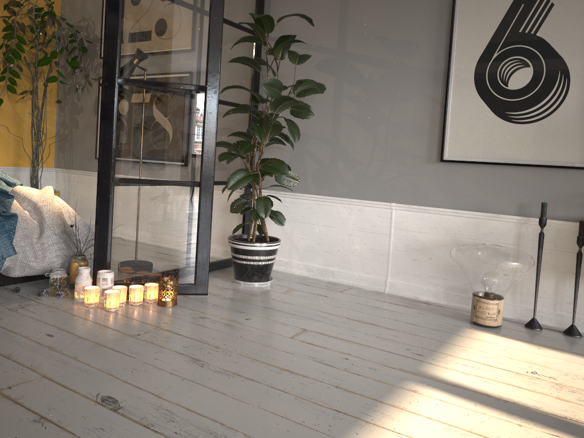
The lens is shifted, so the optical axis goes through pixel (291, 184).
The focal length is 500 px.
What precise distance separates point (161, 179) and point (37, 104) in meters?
2.53

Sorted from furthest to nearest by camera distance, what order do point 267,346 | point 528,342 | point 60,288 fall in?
point 60,288, point 528,342, point 267,346

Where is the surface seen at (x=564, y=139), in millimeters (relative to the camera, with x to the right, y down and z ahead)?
(1502, -248, 2778)

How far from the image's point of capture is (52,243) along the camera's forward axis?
2969mm

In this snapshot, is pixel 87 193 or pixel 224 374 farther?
pixel 87 193

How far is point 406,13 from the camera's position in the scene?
10.8 ft

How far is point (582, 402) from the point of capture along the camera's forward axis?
1.88 m

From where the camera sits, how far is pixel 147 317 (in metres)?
2.53

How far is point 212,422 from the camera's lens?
1.57 metres

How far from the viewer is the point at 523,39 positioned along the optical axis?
9.48ft

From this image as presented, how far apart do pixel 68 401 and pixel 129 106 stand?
1.65 metres

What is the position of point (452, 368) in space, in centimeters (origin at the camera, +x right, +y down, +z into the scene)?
(68, 78, 212)

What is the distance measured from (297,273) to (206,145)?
1.31 metres

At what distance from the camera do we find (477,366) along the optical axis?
2161mm

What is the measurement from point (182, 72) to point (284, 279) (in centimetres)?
157

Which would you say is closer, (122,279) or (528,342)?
(528,342)

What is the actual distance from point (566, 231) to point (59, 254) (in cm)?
291

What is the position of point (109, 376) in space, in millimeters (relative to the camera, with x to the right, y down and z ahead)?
(-668, 702, 1843)

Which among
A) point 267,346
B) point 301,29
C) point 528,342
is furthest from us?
point 301,29

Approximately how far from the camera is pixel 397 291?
331 centimetres

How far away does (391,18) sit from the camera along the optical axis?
3346mm

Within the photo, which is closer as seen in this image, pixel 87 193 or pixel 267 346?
pixel 267 346

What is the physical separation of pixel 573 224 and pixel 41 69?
499cm
